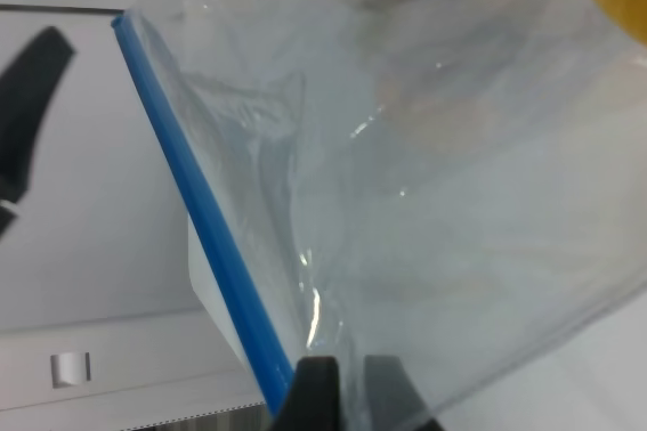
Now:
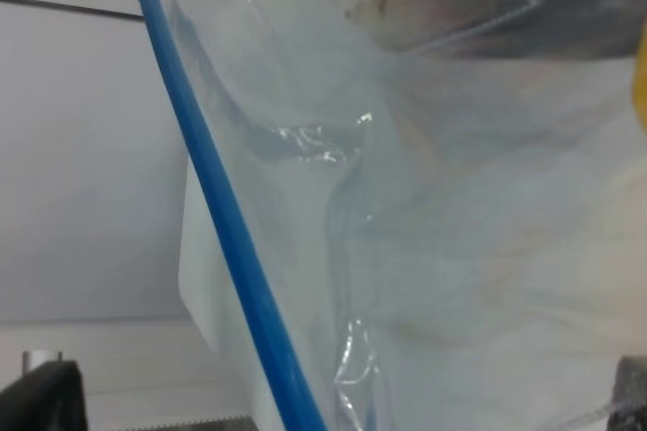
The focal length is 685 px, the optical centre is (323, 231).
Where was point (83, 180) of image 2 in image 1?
[88, 181]
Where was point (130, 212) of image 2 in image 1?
[139, 208]
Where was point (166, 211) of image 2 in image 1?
[174, 204]
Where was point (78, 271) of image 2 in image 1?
[94, 272]
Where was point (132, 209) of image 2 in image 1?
[141, 205]
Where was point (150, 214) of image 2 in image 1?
[159, 209]
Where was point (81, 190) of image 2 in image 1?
[87, 191]
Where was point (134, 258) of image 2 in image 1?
[148, 253]
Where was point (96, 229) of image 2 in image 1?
[107, 228]
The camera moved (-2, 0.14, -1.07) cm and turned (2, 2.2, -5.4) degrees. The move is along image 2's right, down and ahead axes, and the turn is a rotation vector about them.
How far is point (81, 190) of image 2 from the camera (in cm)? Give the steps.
Same point in image 1: (87, 191)
Lens distortion: small
With the camera's turn undone = (87, 191) rotated by (-2, -2.2, 5.4) degrees = (61, 191)
Shift in x = 61 - 81 = -20 px
Pixels from centre = 61 - 323 = -262 px
Depth = (focal length × move right - pixels from centre × move ahead) / shift = (685 × (-2) - (-262) × (-1.07)) / (-20) = (-1370 - 280.34) / (-20) = -1650.34 / (-20) = 82.5 cm
